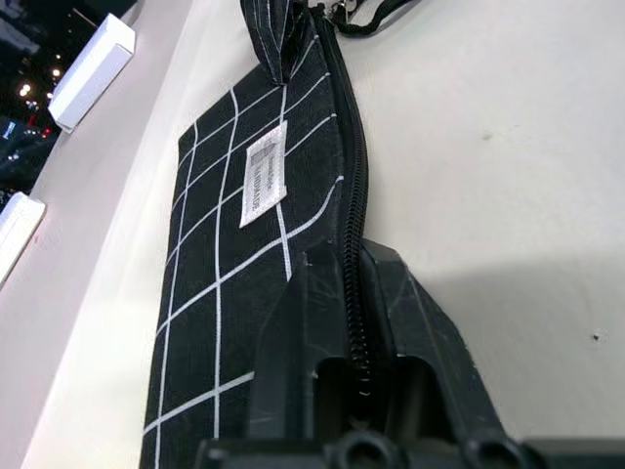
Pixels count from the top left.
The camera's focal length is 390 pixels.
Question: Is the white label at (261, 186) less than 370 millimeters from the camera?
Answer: Yes

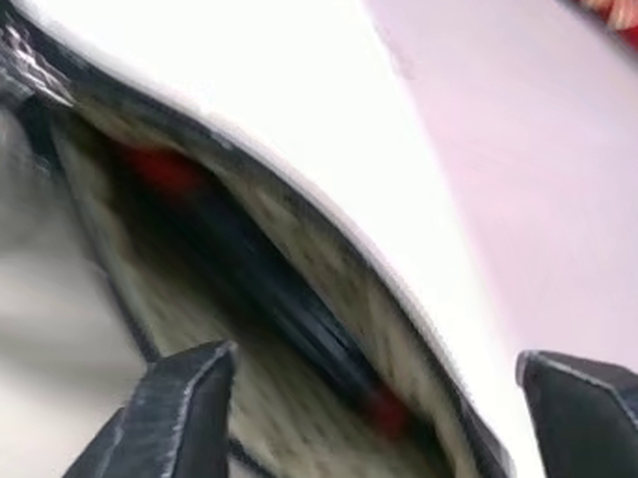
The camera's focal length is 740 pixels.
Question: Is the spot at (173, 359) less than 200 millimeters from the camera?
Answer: Yes

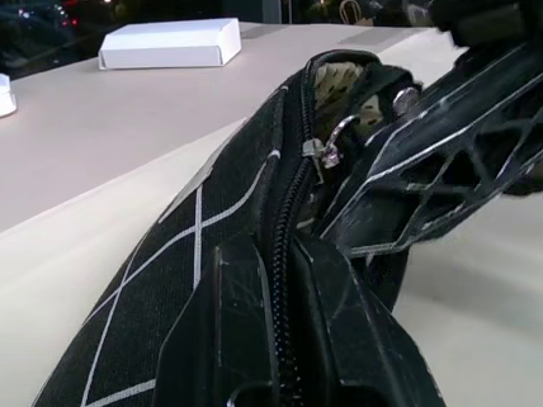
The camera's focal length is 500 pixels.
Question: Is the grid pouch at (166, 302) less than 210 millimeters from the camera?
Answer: Yes

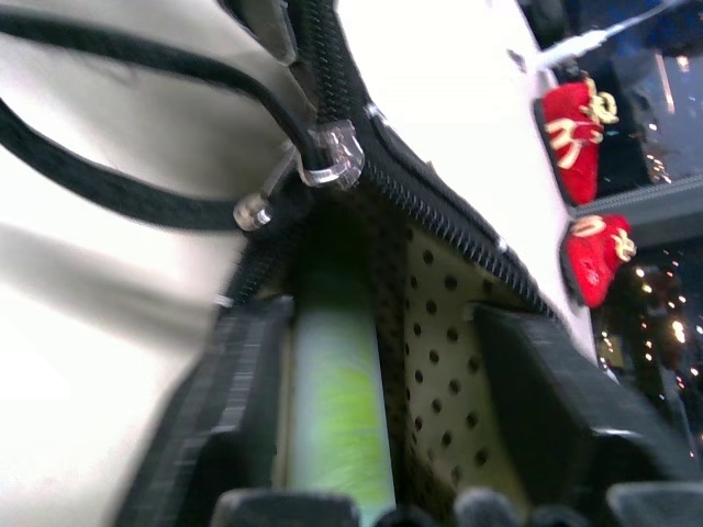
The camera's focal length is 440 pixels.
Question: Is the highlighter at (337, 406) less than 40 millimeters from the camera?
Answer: No

